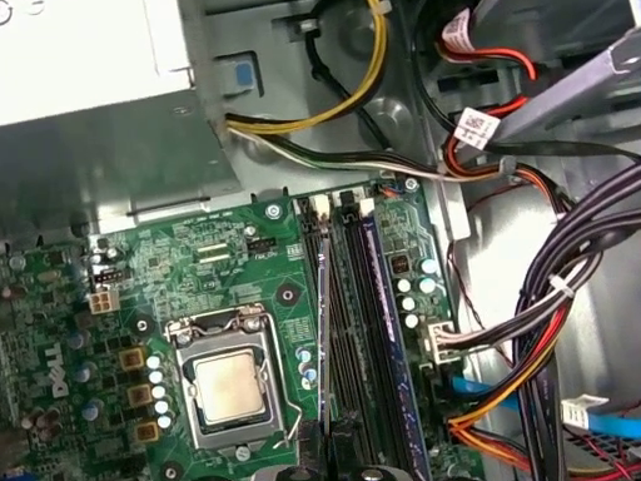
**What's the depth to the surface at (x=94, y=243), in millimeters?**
247 millimeters

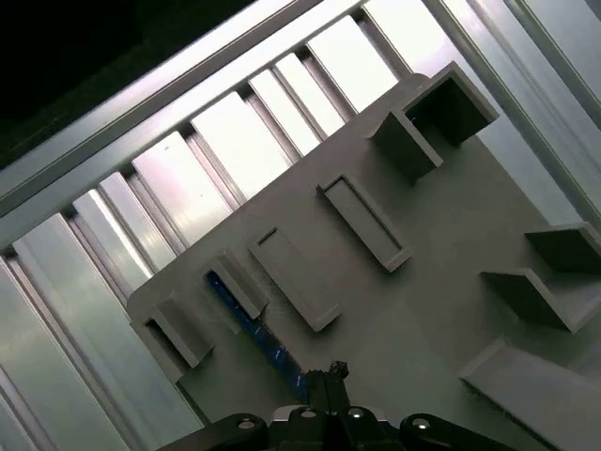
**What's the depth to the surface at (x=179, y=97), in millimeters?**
207 millimeters

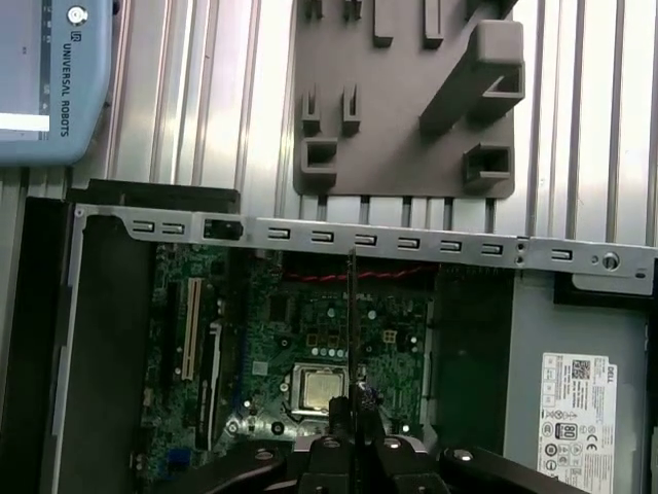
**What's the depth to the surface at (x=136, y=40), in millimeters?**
382 millimeters

